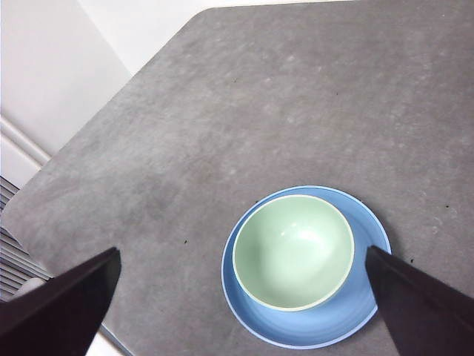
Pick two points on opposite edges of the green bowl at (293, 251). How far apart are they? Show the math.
Actual size ≈ 13.1 cm
Edge pixels: (293, 195), (293, 310)
Size in the image = 310 - 195 = 115 px
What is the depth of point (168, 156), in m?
0.635
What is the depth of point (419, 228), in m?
0.388
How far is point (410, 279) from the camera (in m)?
0.094
